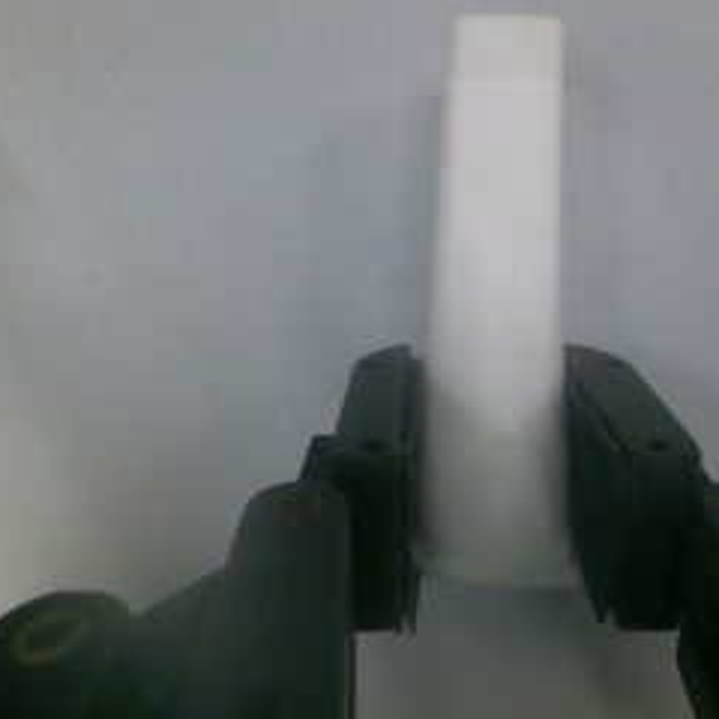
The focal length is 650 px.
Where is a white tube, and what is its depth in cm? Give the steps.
Pixel: (492, 522)
Edges: (432, 304), (557, 301)
Size in the image = √((557 − 432)² + (304 − 301)²) = 125 px
Physical size ≈ 1.6 cm
Distance from the camera = focal length × physical size ÷ size in the image = 650 × 1.6 ÷ 125 = 8.3 cm
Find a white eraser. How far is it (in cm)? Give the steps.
Pixel: (504, 46)
Edges: (450, 47), (561, 47)
Size in the image = 561 − 450 = 111 px
Physical size ≈ 1.5 cm
Distance from the camera = focal length × physical size ÷ size in the image = 650 × 1.5 ÷ 111 = 8.8 cm
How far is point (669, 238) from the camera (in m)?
0.116
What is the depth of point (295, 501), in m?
0.067
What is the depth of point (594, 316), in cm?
11.5
